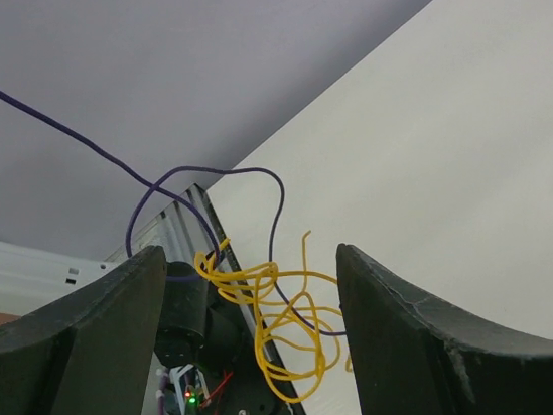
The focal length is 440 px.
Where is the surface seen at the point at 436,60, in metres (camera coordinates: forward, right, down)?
(0.585, 0.211, -0.194)

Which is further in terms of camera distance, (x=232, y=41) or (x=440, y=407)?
(x=232, y=41)

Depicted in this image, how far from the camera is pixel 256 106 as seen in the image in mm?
699

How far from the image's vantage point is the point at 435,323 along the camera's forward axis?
82 millimetres

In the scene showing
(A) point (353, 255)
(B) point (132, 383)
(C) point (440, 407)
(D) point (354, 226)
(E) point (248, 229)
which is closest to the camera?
(C) point (440, 407)

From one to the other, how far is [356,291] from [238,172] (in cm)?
56.0

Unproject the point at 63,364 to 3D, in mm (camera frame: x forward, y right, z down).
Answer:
(69, -35, 25)

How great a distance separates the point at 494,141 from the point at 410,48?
0.727ft

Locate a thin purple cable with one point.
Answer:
[220, 171]

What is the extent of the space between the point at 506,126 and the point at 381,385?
1.491 feet

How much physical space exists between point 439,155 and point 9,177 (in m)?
0.584

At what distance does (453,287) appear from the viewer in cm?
41.1

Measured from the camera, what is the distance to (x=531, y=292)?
1.232ft

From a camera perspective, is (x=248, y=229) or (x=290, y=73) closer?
(x=248, y=229)

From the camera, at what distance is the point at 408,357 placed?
0.082 meters

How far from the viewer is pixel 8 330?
76 mm

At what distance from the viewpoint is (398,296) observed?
0.098m

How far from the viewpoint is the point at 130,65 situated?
1.927ft
